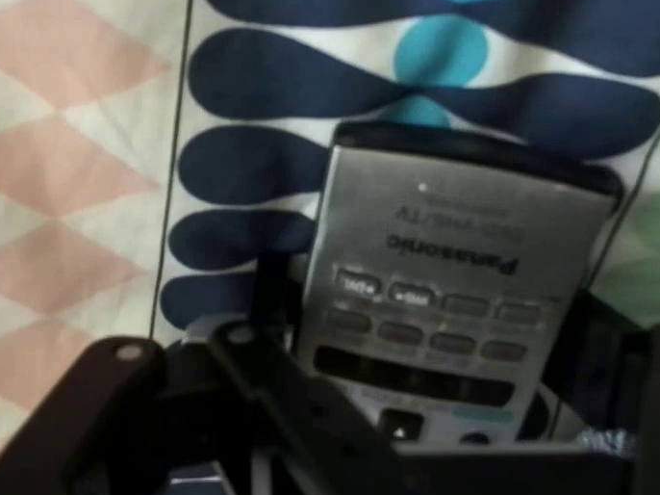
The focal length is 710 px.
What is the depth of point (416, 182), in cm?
13.2
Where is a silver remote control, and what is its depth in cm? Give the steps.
Location: (461, 218)
Opposite edges: (311, 253), (562, 321)
Apparent size = √((562 - 311)² + (321 - 253)²) = 260 px
Physical size ≈ 5.0 cm
Depth = focal length × physical size / apparent size = 710 × 5.0 / 260 = 13.7 cm
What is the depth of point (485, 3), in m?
0.129
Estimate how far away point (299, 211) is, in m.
0.148
